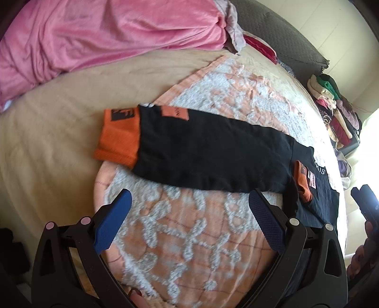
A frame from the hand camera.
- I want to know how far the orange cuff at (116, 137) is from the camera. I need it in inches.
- around 5.8 inches
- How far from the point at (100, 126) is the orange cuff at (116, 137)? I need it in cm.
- around 4.3 centimeters
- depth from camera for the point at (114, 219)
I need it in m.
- around 0.077 meters
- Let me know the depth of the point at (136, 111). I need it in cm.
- around 17.9 centimeters
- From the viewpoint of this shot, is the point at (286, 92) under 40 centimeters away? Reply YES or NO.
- NO
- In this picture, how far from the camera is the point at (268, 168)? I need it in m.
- around 0.218 meters
